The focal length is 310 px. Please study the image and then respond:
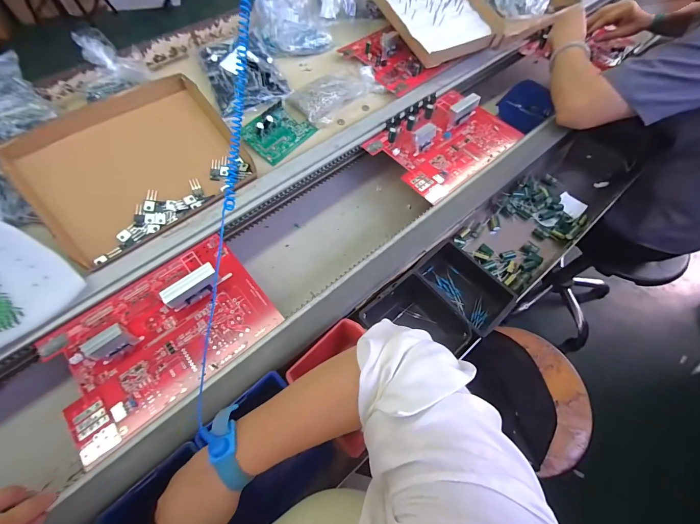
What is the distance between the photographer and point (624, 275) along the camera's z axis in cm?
89.2

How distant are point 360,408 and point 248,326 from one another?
23.7 cm

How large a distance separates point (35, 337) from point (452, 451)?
571 millimetres

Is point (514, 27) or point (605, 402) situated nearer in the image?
point (514, 27)

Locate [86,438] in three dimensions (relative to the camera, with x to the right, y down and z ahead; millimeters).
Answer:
(-331, 221, 392)

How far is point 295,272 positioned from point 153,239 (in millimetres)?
249

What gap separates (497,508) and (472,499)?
0.014 m

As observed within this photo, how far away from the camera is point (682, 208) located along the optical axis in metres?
0.690

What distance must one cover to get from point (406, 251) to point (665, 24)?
2.886ft

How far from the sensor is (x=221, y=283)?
48.7 centimetres

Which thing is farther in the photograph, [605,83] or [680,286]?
[680,286]

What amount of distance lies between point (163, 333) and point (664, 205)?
104.8cm

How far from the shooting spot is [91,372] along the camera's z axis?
42.7cm

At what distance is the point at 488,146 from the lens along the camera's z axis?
64.4cm

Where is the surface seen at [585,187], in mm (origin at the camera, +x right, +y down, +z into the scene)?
(520, -164, 688)

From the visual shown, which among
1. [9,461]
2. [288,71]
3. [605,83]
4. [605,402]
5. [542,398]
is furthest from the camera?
[605,402]

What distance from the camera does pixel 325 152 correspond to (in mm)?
617

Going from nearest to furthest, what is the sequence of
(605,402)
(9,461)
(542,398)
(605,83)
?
(9,461) < (605,83) < (542,398) < (605,402)

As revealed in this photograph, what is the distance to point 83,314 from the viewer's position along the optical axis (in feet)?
1.539

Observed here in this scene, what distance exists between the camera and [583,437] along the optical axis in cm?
64.0

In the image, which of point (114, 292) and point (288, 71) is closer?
point (114, 292)

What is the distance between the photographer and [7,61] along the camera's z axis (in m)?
0.584

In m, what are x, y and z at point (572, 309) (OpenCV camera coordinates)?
(0.887, 0.190, 1.241)
